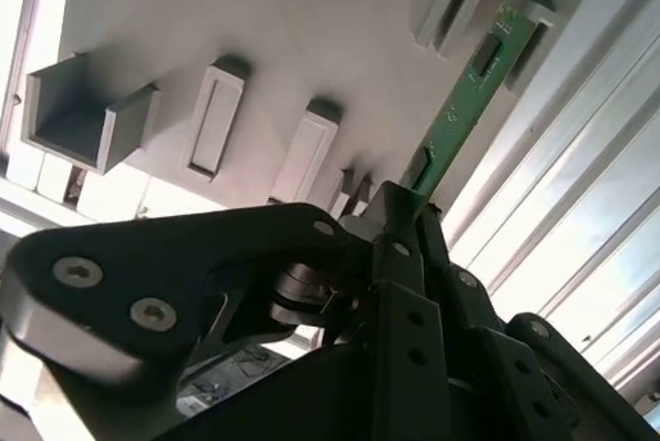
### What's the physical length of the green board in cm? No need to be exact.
6 centimeters, roughly.

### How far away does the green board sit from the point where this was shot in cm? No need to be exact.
Its depth is about 15 centimeters.

